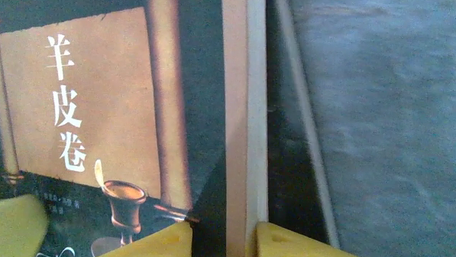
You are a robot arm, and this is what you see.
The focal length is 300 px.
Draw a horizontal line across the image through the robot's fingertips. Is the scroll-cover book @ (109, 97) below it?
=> No.
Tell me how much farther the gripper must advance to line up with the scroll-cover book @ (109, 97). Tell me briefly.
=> 2.3 cm along the approach axis.
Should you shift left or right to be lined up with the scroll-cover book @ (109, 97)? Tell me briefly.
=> Looks like left.
